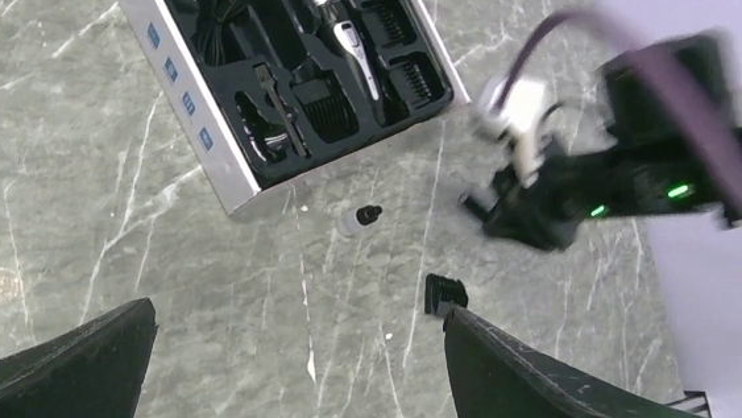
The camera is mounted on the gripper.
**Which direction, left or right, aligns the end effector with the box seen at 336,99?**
right

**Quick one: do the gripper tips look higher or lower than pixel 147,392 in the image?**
The gripper tips are higher in the image.

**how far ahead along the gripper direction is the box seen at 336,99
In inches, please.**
About 12.1 inches.

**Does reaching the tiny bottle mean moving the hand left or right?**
I'd say right.

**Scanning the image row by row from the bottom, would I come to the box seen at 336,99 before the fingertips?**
No.

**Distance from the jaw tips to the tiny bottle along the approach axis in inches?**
That'd be 9.5 inches.

